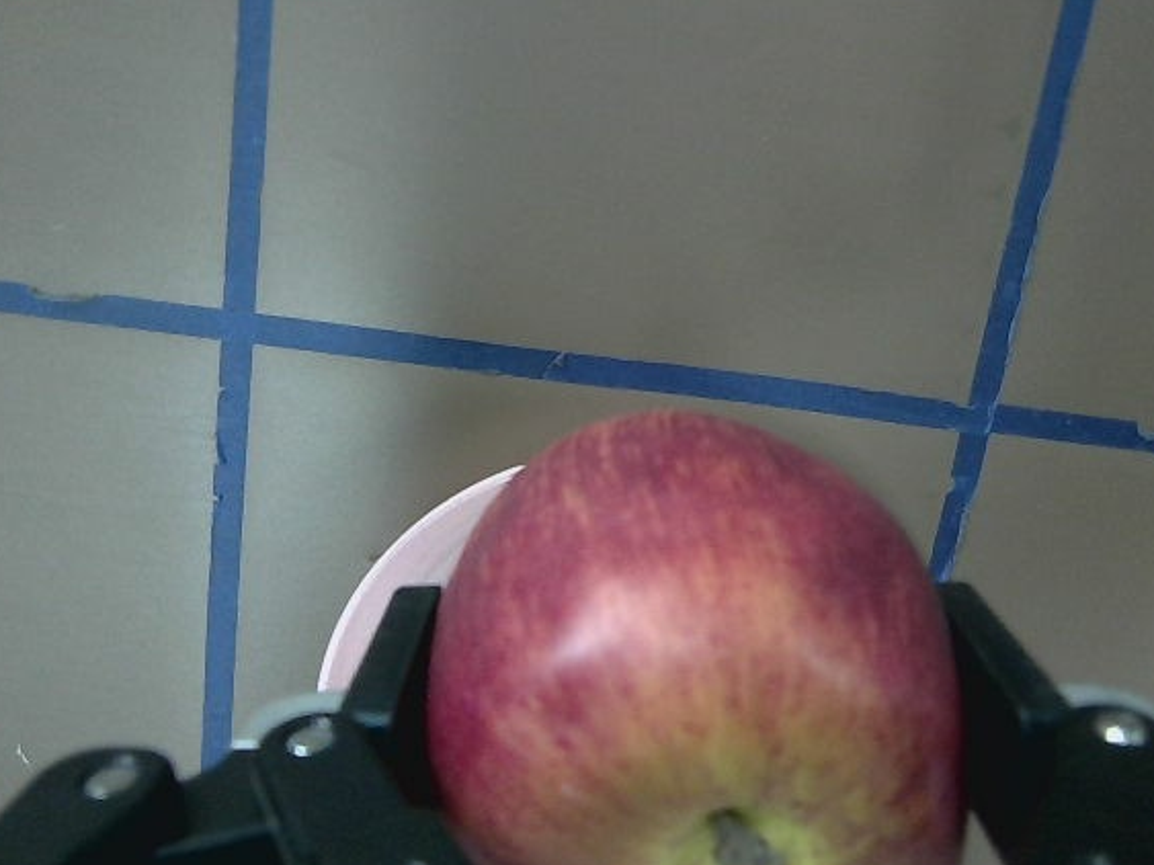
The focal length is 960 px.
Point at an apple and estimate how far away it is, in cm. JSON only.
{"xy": [691, 691], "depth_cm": 11.1}
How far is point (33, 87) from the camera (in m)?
0.279
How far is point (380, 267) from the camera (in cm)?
29.5
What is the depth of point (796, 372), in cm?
30.8
